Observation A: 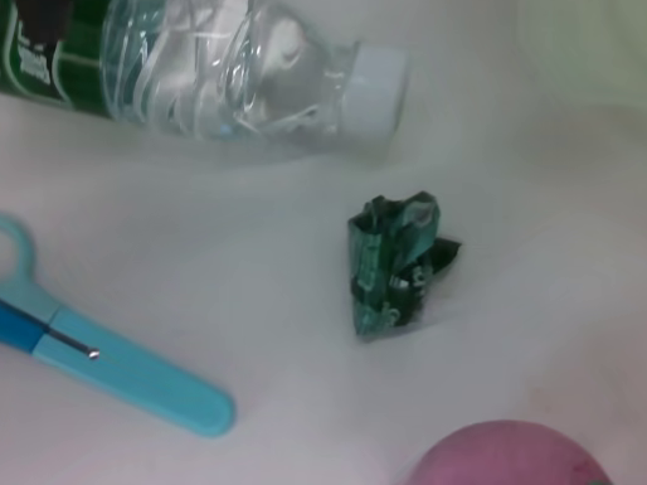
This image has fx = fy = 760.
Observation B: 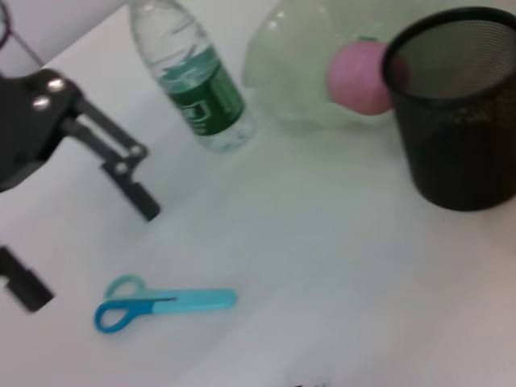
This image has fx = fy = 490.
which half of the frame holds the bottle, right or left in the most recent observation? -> left
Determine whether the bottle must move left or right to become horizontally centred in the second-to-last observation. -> right
